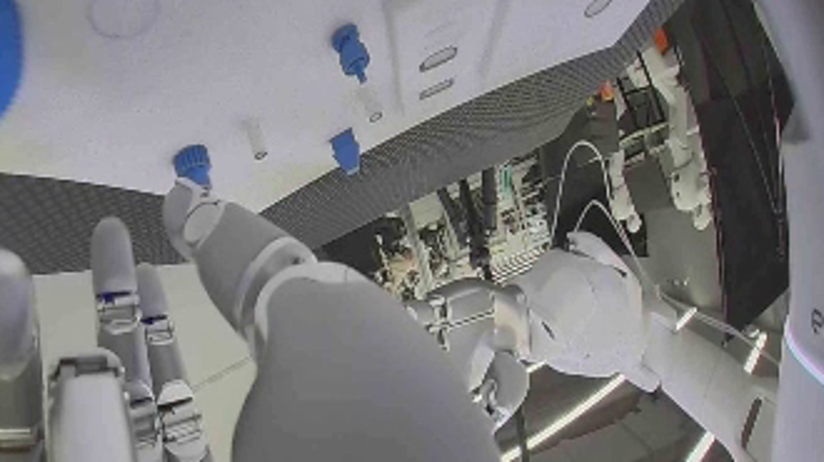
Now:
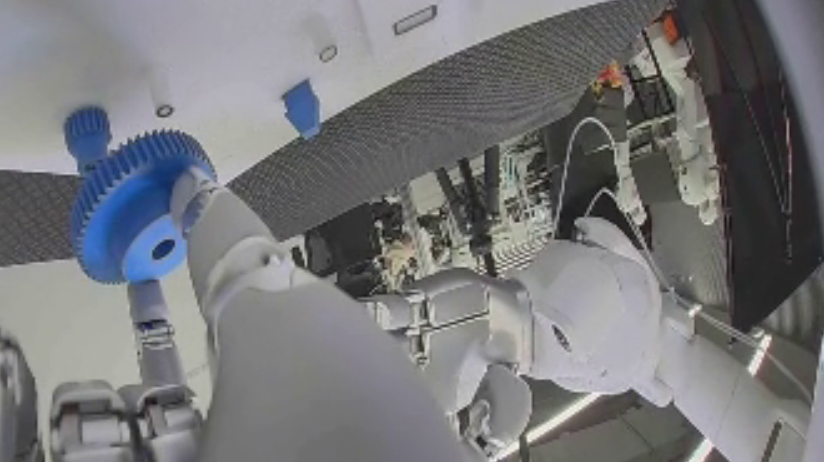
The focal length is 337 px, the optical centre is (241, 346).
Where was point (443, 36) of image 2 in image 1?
[455, 95]
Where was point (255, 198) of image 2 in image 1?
[286, 218]
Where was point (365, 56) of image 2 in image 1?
[397, 112]
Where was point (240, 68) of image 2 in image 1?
[307, 122]
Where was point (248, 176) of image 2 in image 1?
[288, 199]
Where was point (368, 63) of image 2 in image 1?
[397, 116]
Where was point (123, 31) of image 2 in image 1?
[241, 95]
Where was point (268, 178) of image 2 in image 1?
[301, 201]
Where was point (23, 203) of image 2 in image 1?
[112, 217]
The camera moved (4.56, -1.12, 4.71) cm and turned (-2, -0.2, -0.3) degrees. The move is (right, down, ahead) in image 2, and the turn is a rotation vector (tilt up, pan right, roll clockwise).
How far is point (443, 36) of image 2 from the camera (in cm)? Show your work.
Match in image 1: (455, 95)
Lens distortion: too large to triangulate
Depth ≈ 14.8 cm
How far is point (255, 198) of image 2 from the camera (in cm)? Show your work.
Match in image 1: (286, 218)
Lens distortion: too large to triangulate
Depth ≈ 36.4 cm
